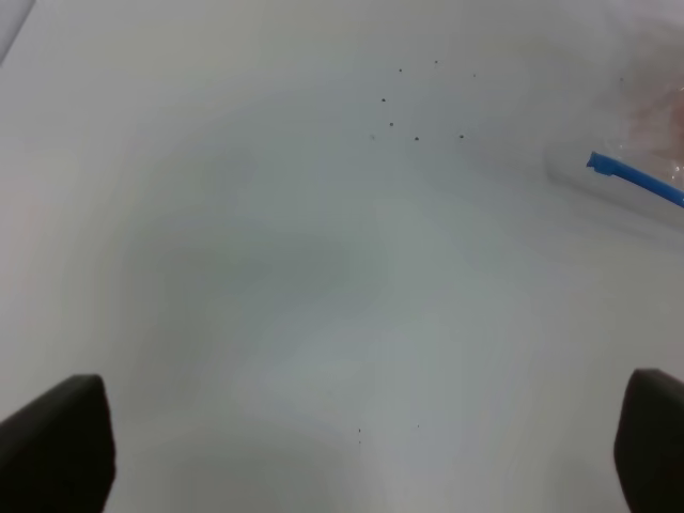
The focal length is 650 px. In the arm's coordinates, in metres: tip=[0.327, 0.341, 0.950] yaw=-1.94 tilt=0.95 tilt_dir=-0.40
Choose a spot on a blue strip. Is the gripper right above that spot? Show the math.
Blue strip: pixel (604, 165)
Spot straight below the gripper: below the picture
Offset right in the picture: about 0.169 m
Offset up in the picture: about 0.227 m
Picture right, in the arm's axes = (cos(yaw), sin(yaw)) = (cos(-1.94), sin(-1.94)) = (-0.361, -0.933)
Picture up, in the arm's axes = (-sin(yaw), cos(yaw)) = (0.933, -0.361)
Move = offset right * picture right + offset up * picture up = 0.169 * (-0.361, -0.933) + 0.227 * (0.933, -0.361) = (0.151, -0.240) m
Target = tip + move = (0.327, 0.341) + (0.151, -0.240) = (0.478, 0.101) m
Distance to move = sqrt(0.151^2 + (-0.240)^2) = 0.284 m
Lined up (within 0.02 m)? 0.284 >= 0.02, so no
